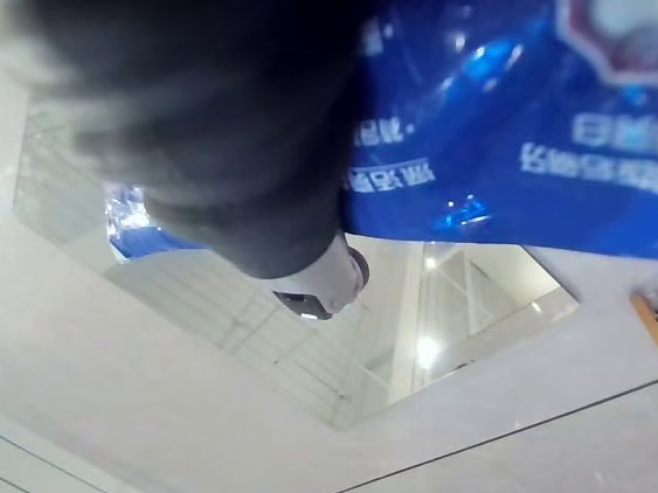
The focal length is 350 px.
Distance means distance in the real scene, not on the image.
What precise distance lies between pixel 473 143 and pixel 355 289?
0.182 ft

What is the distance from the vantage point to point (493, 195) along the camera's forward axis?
0.074m

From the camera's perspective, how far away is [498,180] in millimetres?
71

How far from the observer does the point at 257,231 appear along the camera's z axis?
0.252 ft

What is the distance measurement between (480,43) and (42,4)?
0.069m

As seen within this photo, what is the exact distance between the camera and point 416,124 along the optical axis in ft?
0.235

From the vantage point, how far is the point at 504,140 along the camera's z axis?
0.065 meters

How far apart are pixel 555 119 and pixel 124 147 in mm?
75

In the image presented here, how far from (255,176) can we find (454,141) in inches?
1.57

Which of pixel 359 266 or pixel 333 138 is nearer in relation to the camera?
pixel 333 138

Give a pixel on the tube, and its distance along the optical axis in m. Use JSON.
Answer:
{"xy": [533, 140], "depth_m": 0.061}

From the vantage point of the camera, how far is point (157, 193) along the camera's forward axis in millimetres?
73

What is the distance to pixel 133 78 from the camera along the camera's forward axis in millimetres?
55

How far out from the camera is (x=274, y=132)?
0.061 m

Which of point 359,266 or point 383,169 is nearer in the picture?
point 383,169

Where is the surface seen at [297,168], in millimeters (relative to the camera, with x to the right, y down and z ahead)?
(-6, -15, 68)

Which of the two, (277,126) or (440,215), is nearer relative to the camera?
(277,126)

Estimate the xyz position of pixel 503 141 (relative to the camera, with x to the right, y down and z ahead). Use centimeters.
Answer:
(3.2, -1.9, 6.5)
